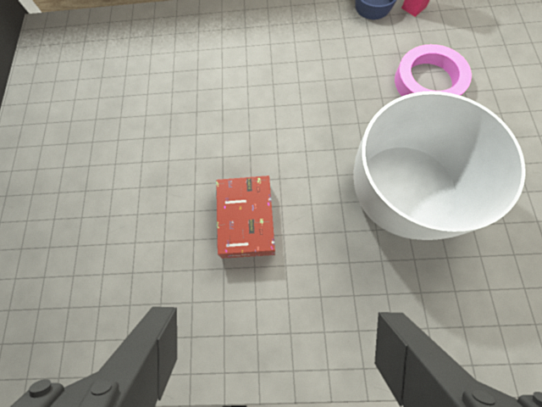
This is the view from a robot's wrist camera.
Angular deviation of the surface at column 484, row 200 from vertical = 9°
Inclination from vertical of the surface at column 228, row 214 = 90°
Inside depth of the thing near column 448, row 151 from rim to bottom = 10.6 centimetres
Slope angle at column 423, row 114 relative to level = 85°
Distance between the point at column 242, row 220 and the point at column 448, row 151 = 31.7 centimetres
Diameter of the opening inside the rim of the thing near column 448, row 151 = 17.4 centimetres
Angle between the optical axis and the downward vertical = 19°
